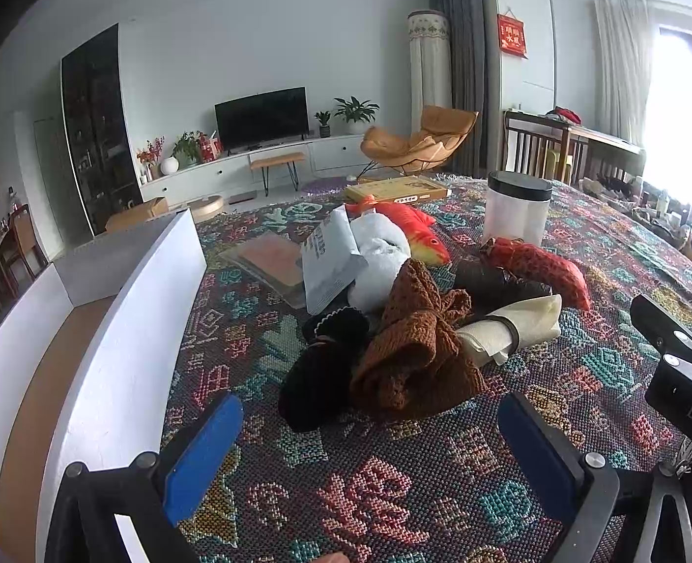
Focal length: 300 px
Tell which is farther away: the red patterned pouch at pixel (x=536, y=269) or the brown knitted cloth at pixel (x=413, y=343).
the red patterned pouch
At what distance from the camera does the flat yellow box at pixel (x=396, y=188) appear in inches?
24 inches
I'm trying to tell which is farther from the camera, the white open box at pixel (x=133, y=323) or the black lid at pixel (x=520, y=185).
the black lid
is the spot at (x=245, y=411) more distant from the lens than the red plush fish at pixel (x=413, y=227)
no
depth from camera for the spot at (x=335, y=80)
[inches]
98 inches
Report the point-to-point distance between the flat yellow box at pixel (x=396, y=188) and the white open box at pixel (x=133, y=323). [inches]
21 inches
Along the viewing direction, how far away is the spot at (x=334, y=494) in inches?
6 inches
